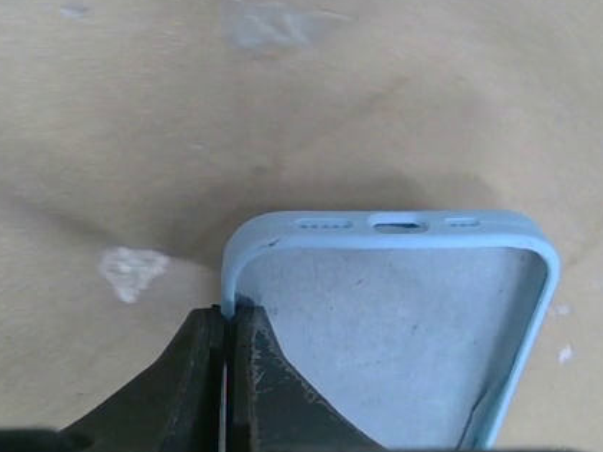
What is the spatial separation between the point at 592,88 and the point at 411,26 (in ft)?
0.184

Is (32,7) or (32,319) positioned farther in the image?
(32,319)

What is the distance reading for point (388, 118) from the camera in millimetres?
154

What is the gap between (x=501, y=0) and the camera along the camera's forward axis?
146 millimetres

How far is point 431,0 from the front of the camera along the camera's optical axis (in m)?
0.142

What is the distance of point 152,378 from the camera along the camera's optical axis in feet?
0.312

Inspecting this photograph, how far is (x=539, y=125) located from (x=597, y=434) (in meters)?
0.143

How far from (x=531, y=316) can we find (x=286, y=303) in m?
0.062

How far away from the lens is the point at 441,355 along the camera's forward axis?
163 millimetres

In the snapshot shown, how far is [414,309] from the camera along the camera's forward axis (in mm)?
154

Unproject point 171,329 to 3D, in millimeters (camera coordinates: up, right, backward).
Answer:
(-29, -36, -169)

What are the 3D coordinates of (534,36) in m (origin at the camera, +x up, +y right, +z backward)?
(0.046, 0.057, -0.153)

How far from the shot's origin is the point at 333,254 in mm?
142

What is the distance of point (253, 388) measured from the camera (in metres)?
0.092

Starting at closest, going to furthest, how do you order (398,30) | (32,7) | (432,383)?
(32,7)
(398,30)
(432,383)

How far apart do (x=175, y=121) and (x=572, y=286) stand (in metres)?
0.136

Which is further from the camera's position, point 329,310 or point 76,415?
point 76,415

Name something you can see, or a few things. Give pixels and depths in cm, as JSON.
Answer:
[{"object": "light blue phone case", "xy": [395, 325], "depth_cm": 15.6}]
